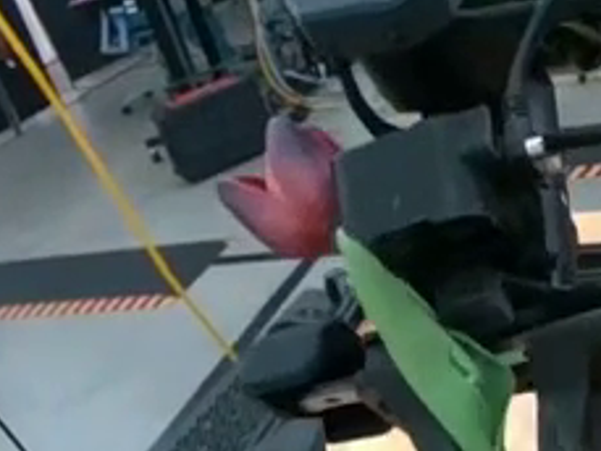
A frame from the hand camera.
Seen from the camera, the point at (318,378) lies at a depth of 11.8 inches.
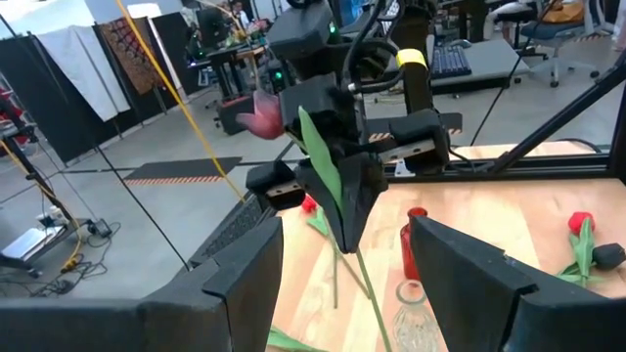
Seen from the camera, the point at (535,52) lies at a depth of 138.0 inches.
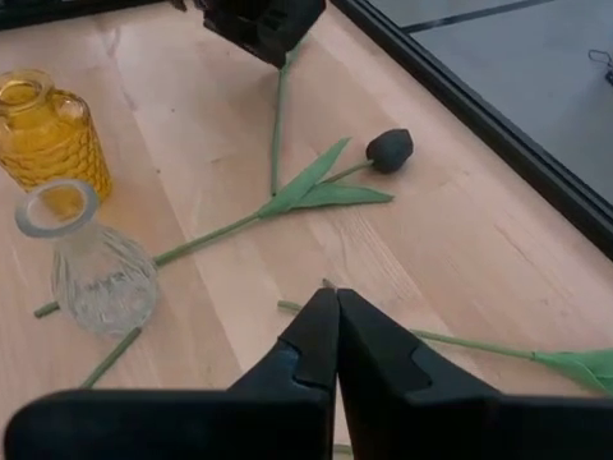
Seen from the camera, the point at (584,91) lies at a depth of 78.1 inches.
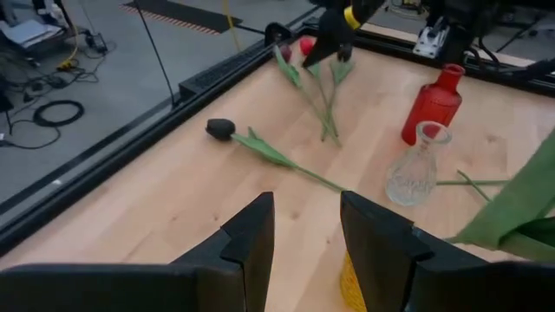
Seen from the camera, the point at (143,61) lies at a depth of 95.2 inches.
